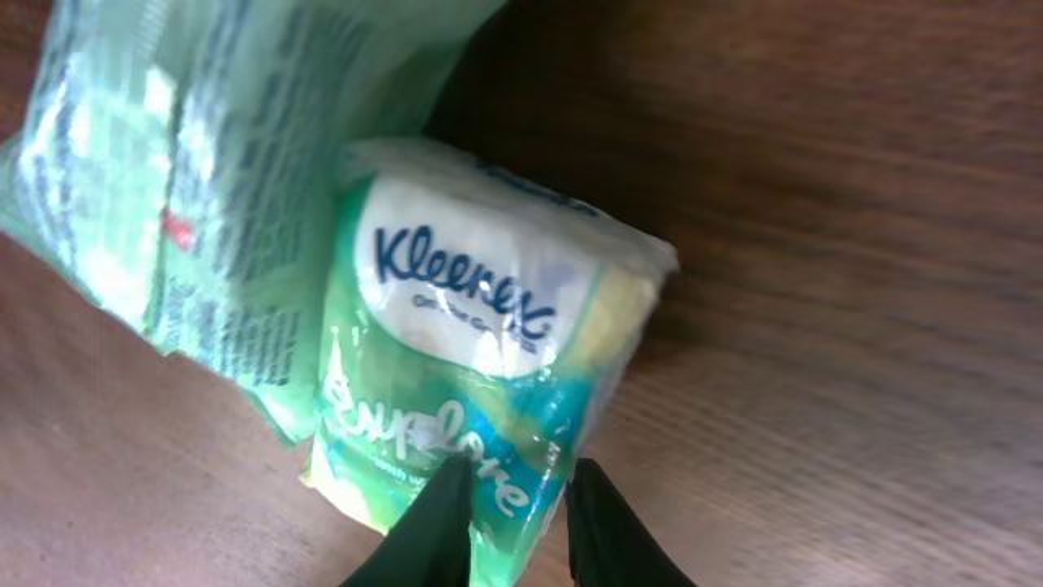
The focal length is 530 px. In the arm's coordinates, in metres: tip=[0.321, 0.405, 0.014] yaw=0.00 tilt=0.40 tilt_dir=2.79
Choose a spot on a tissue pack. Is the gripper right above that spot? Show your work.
Tissue pack: at (488, 326)
Going straight down, the gripper lands at: (515, 485)
Offset right in the image: about 0.000 m
Offset up in the image: about 0.034 m
Image right, in the arm's axes = (cos(yaw), sin(yaw)) = (cos(0.00), sin(0.00)) = (1.000, 0.000)
Image up, in the arm's axes = (-sin(yaw), cos(yaw)) = (0.000, 1.000)
Move = offset right * image right + offset up * image up = 0.000 * (1.000, 0.000) + 0.034 * (0.000, 1.000) = (0.000, 0.034) m
Goal = tip + move = (0.321, 0.405) + (0.000, 0.034) = (0.321, 0.439) m
Distance to move = sqrt(0.000^2 + 0.034^2) = 0.034 m
Lined up (within 0.02 m)? 0.034 >= 0.02, so no
